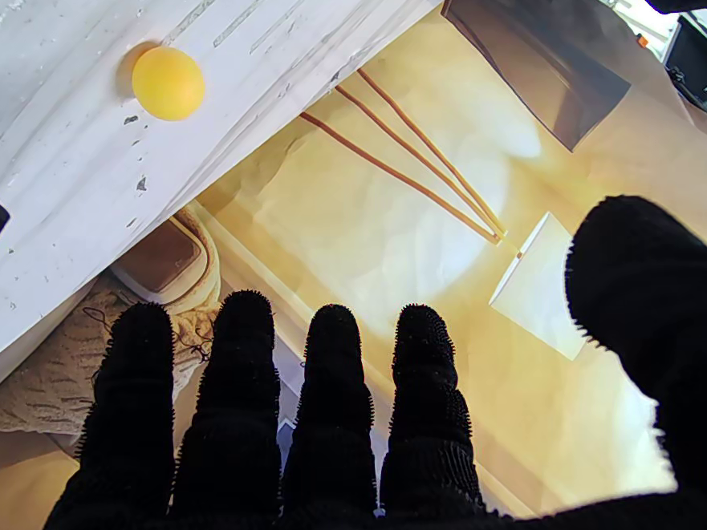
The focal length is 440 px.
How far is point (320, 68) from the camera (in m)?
0.527
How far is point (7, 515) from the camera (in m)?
0.440
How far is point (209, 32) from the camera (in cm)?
28.3
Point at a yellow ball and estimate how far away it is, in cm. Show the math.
Position in the image: (168, 86)
Opposite edges: (143, 107), (192, 59)
Span in the image = sqrt((192 - 143)^2 + (107 - 59)^2) = 69 px
True span: about 3.8 cm
Depth = focal length * true span / span in the image = 440 * 3.8 / 69 = 24.2 cm
